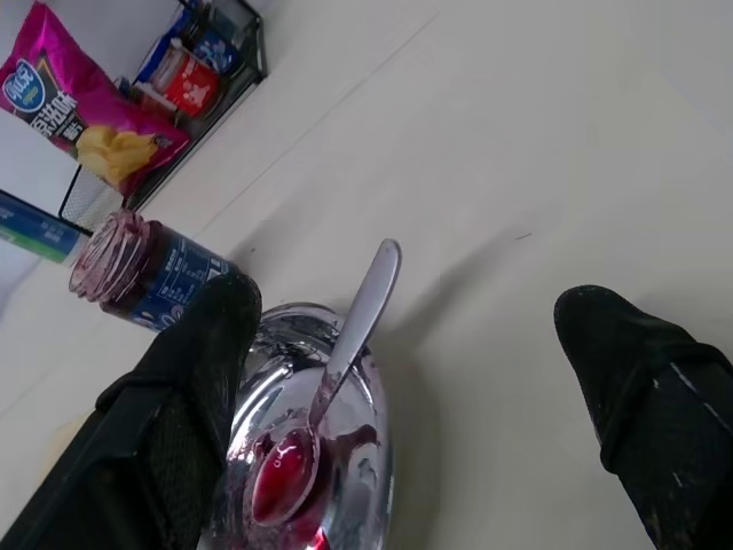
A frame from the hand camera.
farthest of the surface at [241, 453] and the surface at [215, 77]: the surface at [215, 77]
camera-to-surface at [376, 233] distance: 0.220 metres
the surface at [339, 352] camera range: 0.157 metres
